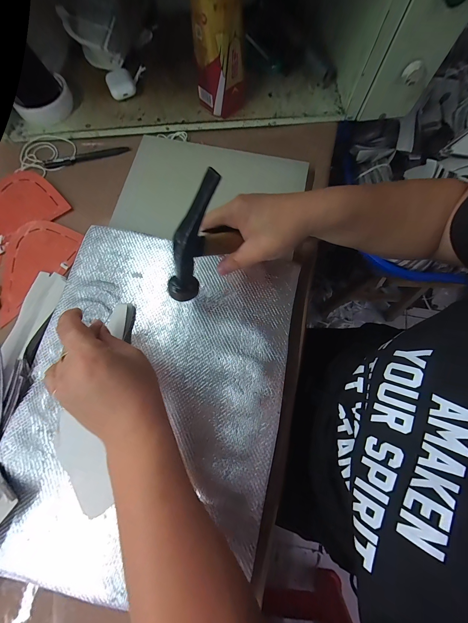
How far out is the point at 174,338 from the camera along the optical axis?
1.036 ft

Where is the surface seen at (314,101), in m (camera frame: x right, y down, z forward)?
(0.138, -0.362, 0.429)

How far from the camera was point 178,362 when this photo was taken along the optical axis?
309 mm

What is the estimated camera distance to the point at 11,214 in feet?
1.259

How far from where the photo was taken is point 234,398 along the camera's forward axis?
0.974 ft

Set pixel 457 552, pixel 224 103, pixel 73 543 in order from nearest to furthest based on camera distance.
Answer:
pixel 457 552
pixel 73 543
pixel 224 103

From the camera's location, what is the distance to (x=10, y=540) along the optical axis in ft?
0.858

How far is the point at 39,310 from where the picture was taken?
331 mm

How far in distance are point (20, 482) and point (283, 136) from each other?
1.969 ft

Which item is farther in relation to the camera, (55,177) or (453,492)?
(55,177)

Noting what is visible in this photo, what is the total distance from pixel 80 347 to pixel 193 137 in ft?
1.331

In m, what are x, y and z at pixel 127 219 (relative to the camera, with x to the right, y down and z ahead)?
(-0.160, -0.139, 0.376)

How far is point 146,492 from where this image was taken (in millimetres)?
188

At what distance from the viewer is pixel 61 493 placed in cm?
27.0

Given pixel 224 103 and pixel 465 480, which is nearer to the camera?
pixel 465 480

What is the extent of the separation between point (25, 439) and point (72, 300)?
169 millimetres

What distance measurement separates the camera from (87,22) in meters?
0.408

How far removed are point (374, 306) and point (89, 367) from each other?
1.093 m

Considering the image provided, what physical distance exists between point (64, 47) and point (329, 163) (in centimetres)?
53.2

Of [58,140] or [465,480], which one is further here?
[58,140]

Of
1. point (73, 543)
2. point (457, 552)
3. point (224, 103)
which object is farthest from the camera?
point (224, 103)

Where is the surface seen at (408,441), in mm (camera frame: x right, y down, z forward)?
(138, 102, 197)

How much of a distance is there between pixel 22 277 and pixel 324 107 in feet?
1.818
